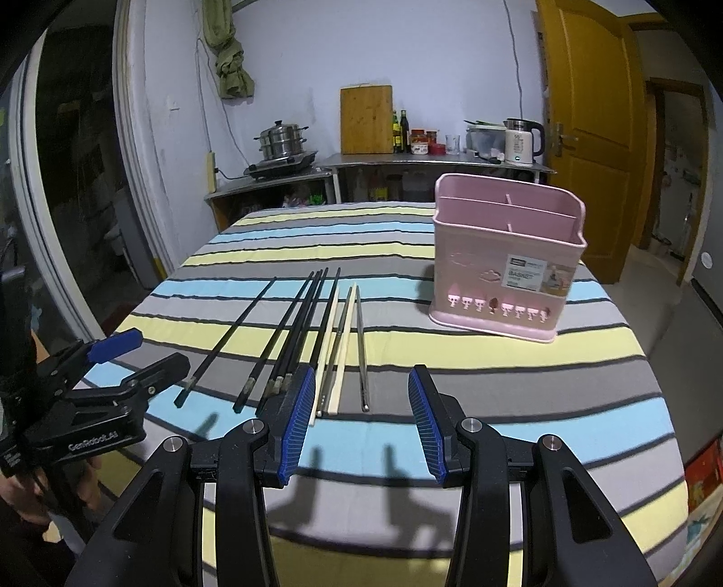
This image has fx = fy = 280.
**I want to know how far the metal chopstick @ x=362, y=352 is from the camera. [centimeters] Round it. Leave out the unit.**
26

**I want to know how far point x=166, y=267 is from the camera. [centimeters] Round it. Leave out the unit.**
125

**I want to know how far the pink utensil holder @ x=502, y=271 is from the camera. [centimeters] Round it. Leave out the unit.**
23

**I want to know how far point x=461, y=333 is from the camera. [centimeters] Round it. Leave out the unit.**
27

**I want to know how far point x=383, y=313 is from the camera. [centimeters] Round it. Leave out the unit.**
31

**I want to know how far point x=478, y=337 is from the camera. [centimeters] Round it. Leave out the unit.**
26

